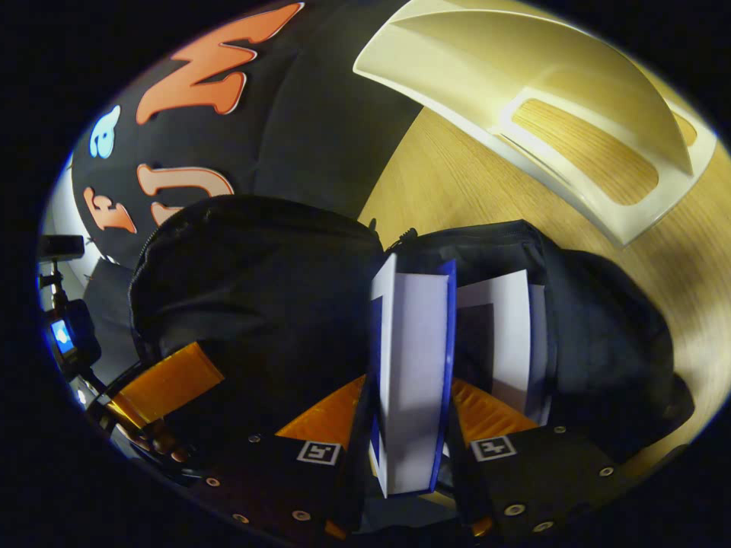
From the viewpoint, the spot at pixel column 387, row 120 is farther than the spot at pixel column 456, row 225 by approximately 17.9 cm.
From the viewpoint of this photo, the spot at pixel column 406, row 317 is 10.5 cm away.
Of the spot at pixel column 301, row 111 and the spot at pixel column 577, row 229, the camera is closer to the spot at pixel column 577, row 229.
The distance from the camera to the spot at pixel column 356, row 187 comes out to 62.2 cm.
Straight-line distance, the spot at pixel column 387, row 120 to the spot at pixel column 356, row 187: 23.0 cm.
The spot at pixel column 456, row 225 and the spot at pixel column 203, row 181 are 61.3 cm apart.
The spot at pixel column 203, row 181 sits 48.5 cm from the camera.
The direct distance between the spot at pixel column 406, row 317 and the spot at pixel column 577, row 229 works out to 13.8 cm.
